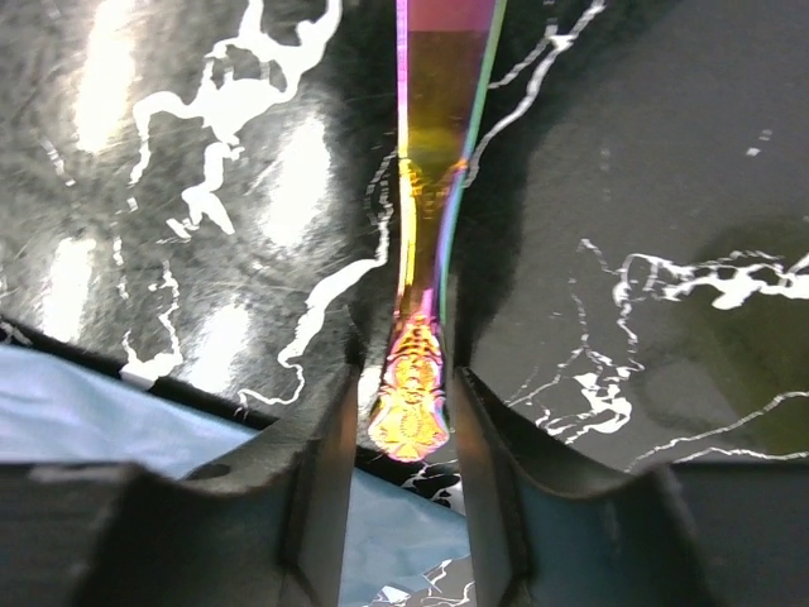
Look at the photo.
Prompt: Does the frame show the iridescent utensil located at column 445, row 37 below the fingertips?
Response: No.

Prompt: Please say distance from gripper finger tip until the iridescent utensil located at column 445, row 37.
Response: 9cm, roughly.

